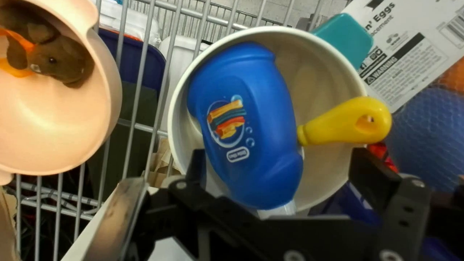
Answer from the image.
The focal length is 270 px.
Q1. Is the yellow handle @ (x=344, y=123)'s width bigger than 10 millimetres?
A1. Yes.

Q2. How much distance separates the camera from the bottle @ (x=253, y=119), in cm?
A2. 15.7 centimetres.

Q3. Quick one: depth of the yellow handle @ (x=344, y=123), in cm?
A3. 15.3 centimetres.

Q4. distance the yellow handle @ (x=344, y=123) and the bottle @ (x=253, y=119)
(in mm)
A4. 52 millimetres.

